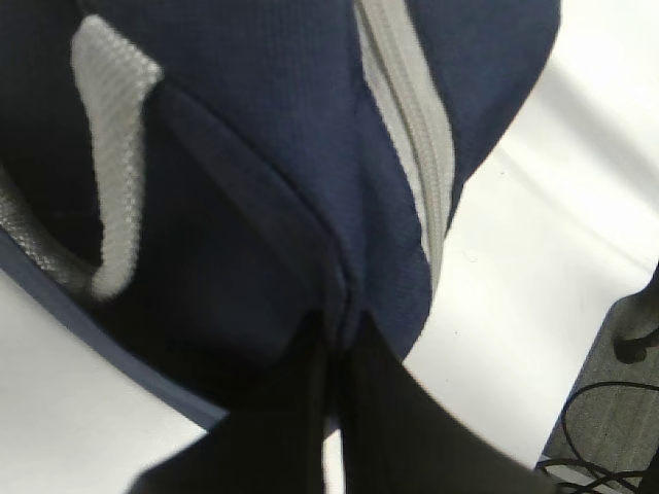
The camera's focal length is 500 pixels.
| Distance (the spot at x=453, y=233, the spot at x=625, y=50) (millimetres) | 321 |
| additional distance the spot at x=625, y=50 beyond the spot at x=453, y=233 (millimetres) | 149 |
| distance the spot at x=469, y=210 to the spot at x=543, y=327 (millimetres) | 104 |
